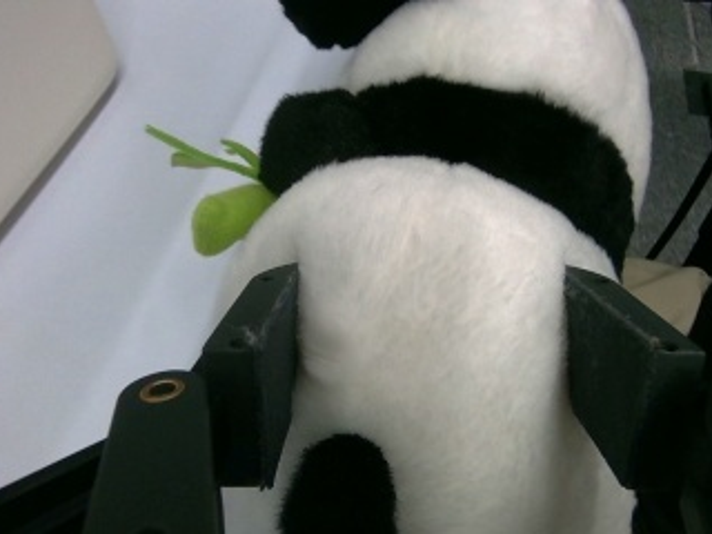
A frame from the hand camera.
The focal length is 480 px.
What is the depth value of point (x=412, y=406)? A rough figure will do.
about 9 centimeters
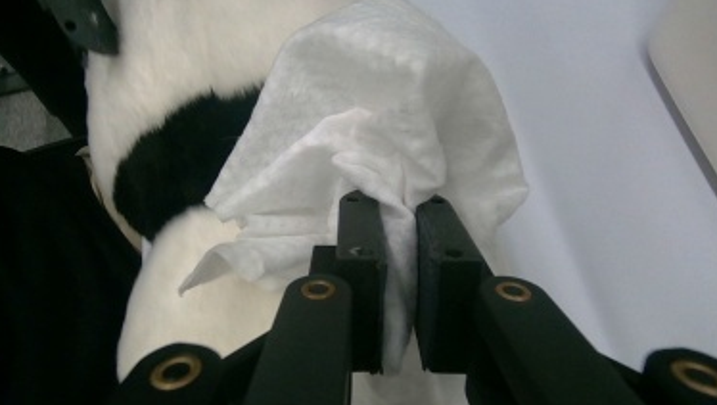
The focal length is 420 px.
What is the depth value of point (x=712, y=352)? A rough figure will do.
about 20 centimeters
